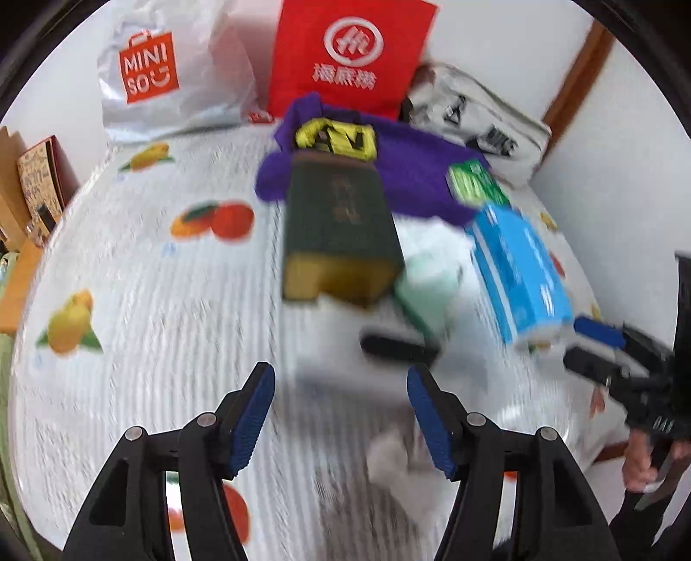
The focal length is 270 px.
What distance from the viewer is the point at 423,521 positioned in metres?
0.13

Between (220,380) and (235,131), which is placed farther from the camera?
(235,131)

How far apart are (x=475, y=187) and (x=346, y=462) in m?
0.37

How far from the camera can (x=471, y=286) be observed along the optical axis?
212 mm

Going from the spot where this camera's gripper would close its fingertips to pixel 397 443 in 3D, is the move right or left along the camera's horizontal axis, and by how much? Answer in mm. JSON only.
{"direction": "right", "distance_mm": 40}

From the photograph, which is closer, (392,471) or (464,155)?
(392,471)

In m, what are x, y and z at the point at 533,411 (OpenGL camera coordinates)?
(0.199, -0.115, -0.203)

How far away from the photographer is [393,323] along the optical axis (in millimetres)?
217

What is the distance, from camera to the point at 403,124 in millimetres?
364

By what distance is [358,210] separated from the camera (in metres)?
0.18

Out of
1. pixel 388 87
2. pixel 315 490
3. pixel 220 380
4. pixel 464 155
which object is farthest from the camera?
pixel 464 155

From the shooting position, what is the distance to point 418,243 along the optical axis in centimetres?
23.1

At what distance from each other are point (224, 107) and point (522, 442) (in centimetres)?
44.3

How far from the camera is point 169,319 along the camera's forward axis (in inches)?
6.75

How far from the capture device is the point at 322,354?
0.16 metres

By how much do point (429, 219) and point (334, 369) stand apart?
21.8 centimetres

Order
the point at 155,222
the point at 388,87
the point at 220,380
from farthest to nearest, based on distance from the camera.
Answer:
the point at 388,87, the point at 155,222, the point at 220,380

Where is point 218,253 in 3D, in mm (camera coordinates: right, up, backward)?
(-106, 40, -209)

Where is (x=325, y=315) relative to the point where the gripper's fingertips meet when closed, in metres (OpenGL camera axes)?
(-0.009, 0.025, -0.034)

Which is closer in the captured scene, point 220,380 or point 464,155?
point 220,380

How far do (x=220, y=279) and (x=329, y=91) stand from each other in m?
0.35

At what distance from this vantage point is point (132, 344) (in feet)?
0.50

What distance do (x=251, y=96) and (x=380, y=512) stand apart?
51.9 centimetres

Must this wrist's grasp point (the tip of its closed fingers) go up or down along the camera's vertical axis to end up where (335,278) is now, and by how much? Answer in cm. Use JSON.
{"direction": "up", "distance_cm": 4.9}

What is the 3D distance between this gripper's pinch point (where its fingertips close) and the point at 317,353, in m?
0.03

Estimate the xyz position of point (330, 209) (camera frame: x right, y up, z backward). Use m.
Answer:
(-0.008, 0.062, -0.174)

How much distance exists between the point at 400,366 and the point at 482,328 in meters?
0.13
